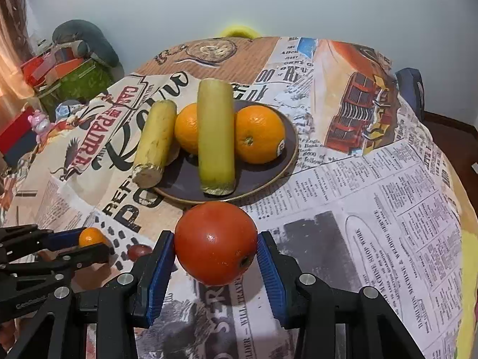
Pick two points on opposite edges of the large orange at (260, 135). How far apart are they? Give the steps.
Physical size ≈ 6.1 cm
Opposite edges: (260, 105), (260, 163)
Size in pixels = 163 − 105 = 58 px
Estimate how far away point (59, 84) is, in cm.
105.6
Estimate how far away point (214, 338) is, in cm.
13.5
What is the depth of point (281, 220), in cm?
19.7
